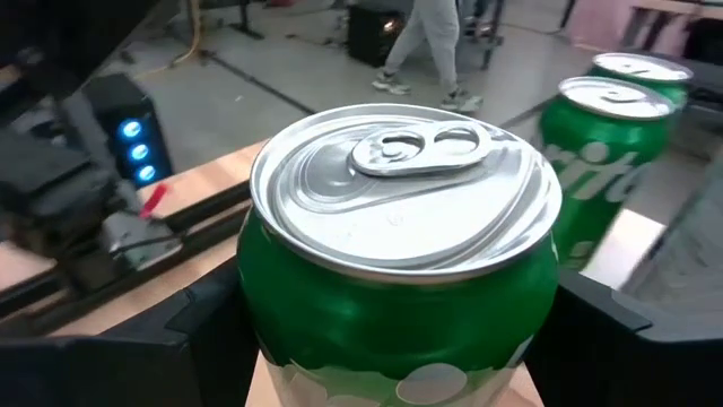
Are my finger tips less than 0.08 m off from the green can? Answer yes or no.
yes
